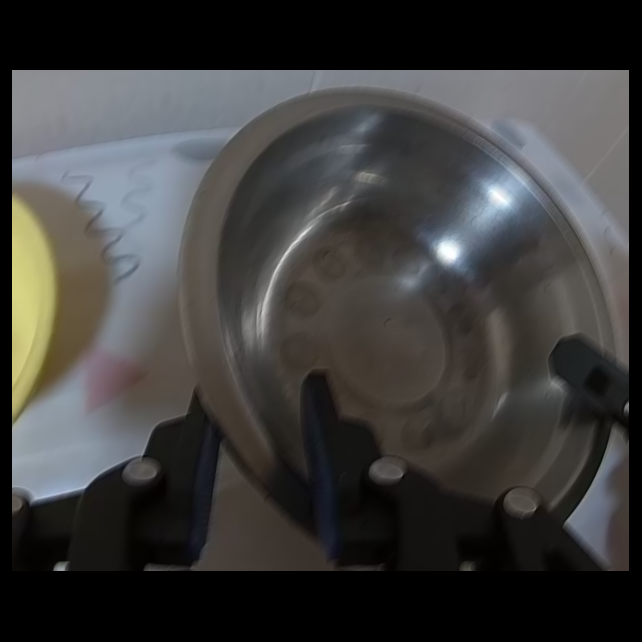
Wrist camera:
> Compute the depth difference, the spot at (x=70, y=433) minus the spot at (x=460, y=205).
-4.6 centimetres.
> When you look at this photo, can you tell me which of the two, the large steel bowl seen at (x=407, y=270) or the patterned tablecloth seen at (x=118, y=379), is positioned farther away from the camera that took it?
The large steel bowl.
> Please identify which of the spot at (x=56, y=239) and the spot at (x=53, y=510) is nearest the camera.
The spot at (x=53, y=510).
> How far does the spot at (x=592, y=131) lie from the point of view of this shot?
52.0 centimetres.
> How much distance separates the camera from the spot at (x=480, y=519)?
7.7 centimetres.
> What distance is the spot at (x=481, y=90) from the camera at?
33.5 centimetres.
